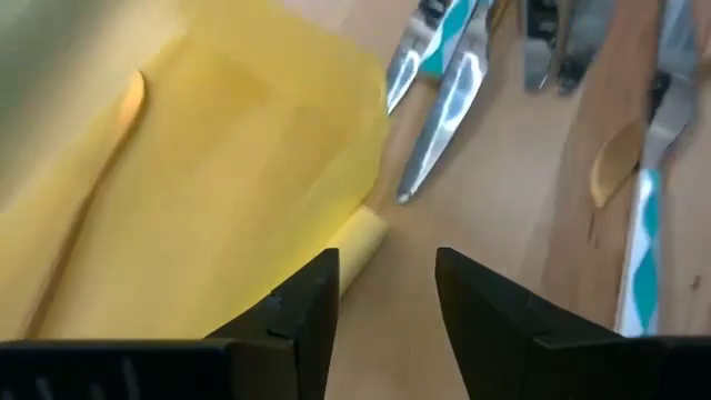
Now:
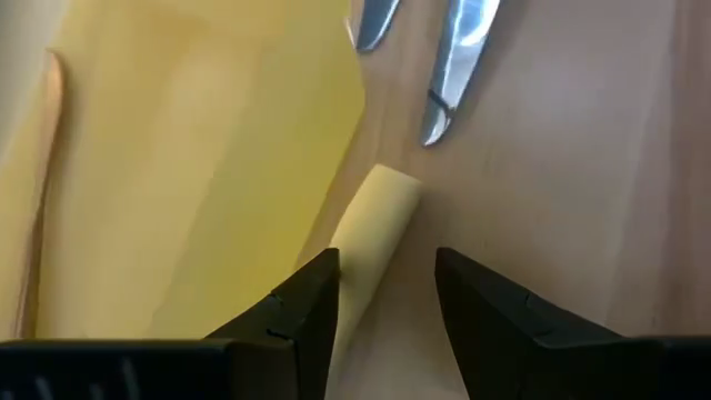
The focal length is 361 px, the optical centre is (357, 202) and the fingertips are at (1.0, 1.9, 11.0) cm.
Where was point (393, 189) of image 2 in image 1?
[369, 225]
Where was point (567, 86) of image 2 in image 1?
[499, 177]
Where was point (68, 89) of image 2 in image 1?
[145, 104]
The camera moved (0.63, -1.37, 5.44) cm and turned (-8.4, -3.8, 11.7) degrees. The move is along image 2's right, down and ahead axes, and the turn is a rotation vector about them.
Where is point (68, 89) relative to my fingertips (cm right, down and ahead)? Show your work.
In image 1: (145, 104)
Lens distortion: small
Without the rotation = (145, 104) rotated by (8.4, 3.8, -11.7) degrees = (147, 94)
Parallax in x = 147 − 68 = 79 px
Pixels from centre = 147 − 357 = -210 px
Depth = (focal length × move right − pixels from centre × move ahead) ÷ parallax = (361 × 0.63 − (-210) × 5.44) ÷ 79 = (227.43 − (-1142.4)) ÷ 79 = 1369.83 ÷ 79 = 17.3 cm
Right of the camera ≈ -14.1 cm
Down from the camera ≈ -5.5 cm
From the fingertips = (right, down, depth) − fingertips = (-14.1, -5.5, 17.3) − (1.0, 1.9, 11.0) = (-15.1, -7.4, 6.3) cm
Between the fingers? no
